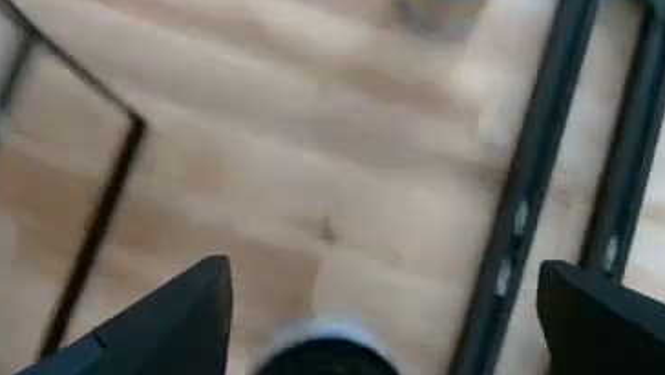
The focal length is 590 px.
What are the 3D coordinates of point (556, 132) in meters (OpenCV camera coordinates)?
(0.134, -0.033, 0.351)

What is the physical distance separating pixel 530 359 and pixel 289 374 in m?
0.205

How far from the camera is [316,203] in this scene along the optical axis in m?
0.352

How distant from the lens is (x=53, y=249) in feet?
1.125

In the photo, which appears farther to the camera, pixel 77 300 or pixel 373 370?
pixel 77 300

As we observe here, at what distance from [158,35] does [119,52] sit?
25mm

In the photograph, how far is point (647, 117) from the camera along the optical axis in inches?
13.82

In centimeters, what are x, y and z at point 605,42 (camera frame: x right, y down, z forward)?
(17.2, -9.1, 36.7)

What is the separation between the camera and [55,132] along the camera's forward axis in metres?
0.352

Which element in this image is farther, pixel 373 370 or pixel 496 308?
pixel 496 308

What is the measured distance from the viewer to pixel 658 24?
1.164 ft

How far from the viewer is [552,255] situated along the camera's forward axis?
35.0 centimetres

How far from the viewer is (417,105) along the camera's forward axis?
1.187 ft

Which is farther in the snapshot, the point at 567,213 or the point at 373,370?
the point at 567,213

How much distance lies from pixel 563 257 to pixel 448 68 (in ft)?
0.438

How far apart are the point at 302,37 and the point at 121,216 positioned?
0.500 feet

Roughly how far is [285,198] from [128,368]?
0.287 meters

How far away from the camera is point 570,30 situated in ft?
1.182

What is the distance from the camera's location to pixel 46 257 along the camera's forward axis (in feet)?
1.122

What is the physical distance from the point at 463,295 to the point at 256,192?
0.135 meters

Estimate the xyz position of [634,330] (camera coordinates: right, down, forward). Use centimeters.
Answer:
(4.0, 1.9, 7.7)
